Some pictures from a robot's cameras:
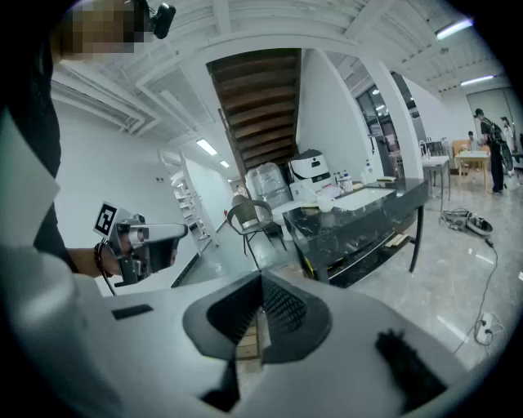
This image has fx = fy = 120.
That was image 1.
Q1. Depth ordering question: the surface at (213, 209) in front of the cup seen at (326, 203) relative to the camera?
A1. no

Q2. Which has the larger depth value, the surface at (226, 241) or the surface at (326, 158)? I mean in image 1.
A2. the surface at (226, 241)

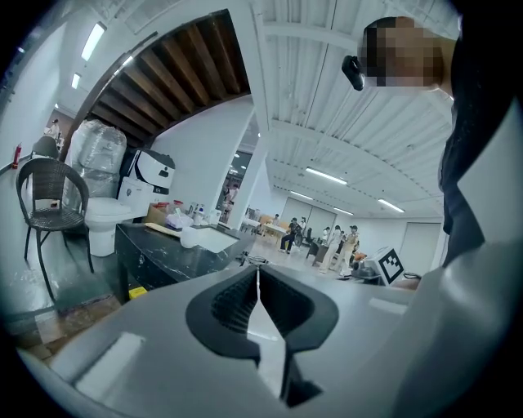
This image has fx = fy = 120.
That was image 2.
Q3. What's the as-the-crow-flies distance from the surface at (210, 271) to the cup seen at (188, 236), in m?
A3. 0.20 m

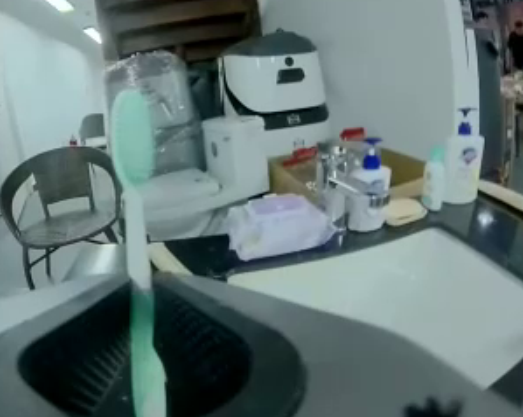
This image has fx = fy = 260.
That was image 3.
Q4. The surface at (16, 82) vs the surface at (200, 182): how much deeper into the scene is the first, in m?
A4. 0.59 m

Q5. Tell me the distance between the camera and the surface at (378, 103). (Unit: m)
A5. 1.24 m

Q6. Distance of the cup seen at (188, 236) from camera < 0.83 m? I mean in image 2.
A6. yes

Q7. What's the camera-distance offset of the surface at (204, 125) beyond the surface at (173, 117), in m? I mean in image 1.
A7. 0.61 m

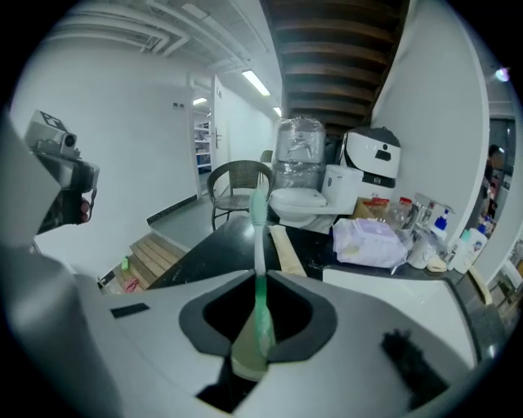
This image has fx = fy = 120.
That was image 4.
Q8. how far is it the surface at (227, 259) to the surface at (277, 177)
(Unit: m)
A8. 1.14 m

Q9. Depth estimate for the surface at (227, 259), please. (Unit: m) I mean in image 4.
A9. 0.24 m

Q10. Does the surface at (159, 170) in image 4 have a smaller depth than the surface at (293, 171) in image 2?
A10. yes

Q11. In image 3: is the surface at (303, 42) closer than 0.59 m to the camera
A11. no

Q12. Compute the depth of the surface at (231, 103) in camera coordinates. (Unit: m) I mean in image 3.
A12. 1.43 m

